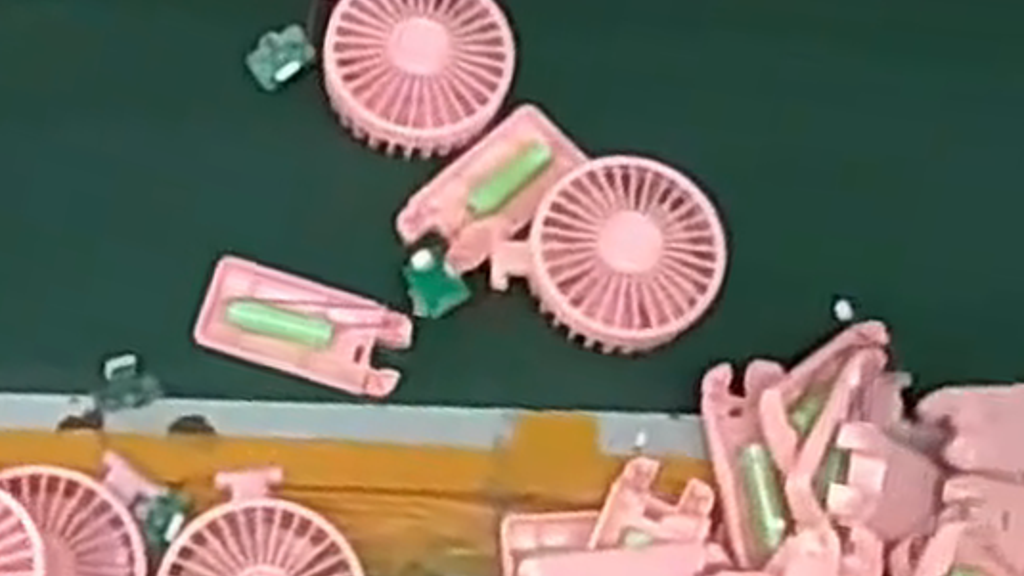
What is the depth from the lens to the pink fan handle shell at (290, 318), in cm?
69.6
